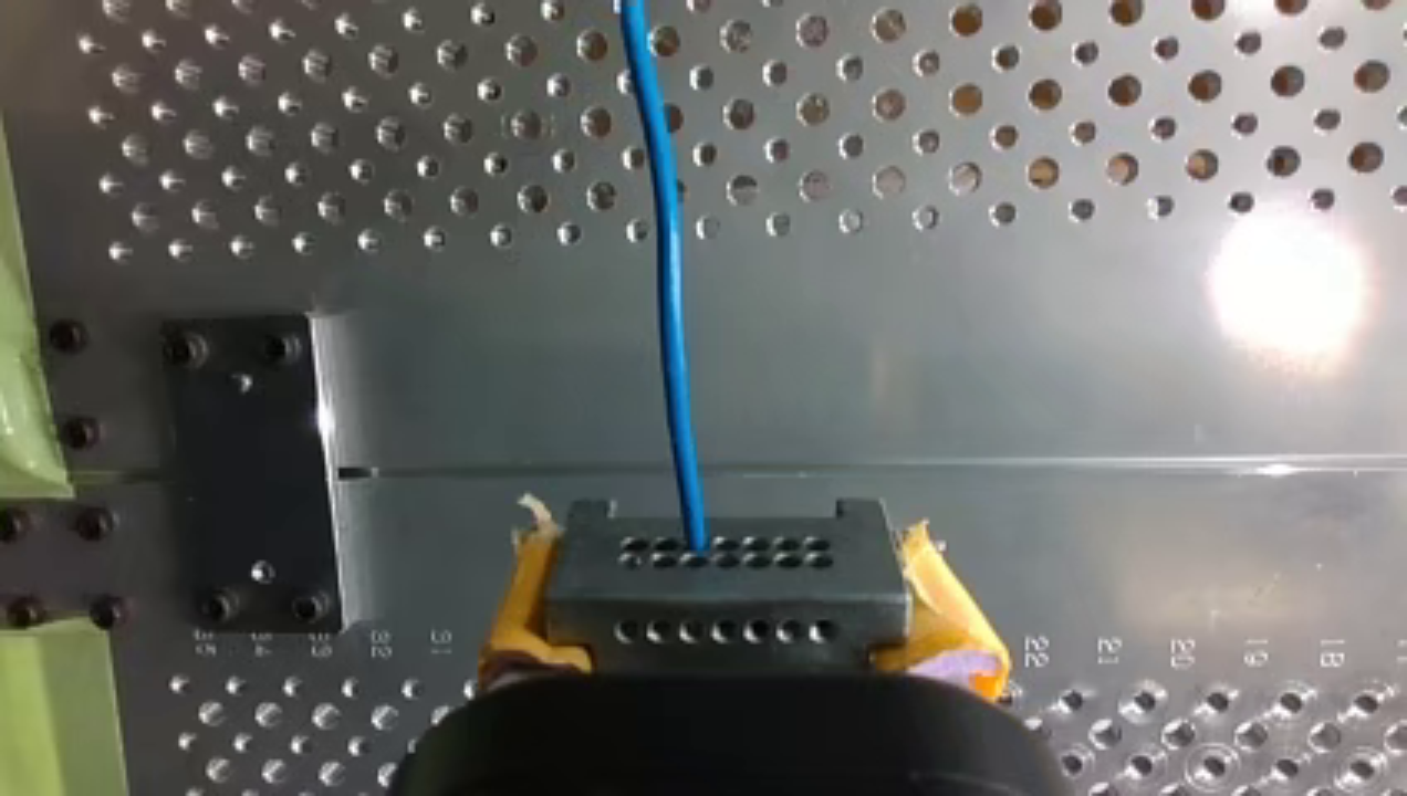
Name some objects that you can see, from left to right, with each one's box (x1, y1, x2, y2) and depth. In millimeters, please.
- black bolt: [0, 507, 33, 544]; 323 mm
- green tape: [0, 123, 73, 498]; 318 mm
- green tape: [0, 620, 126, 796]; 337 mm
- black bolt: [7, 597, 46, 630]; 328 mm
- black bolt: [50, 318, 90, 355]; 308 mm
- black bolt: [60, 418, 103, 451]; 316 mm
- black bolt: [73, 507, 116, 541]; 321 mm
- black bolt: [90, 594, 129, 630]; 326 mm
- black bolt: [163, 332, 209, 368]; 301 mm
- black metal plate: [163, 315, 345, 633]; 309 mm
- black bolt: [196, 590, 239, 624]; 316 mm
- black bolt: [265, 335, 302, 368]; 299 mm
- black bolt: [289, 590, 332, 624]; 312 mm

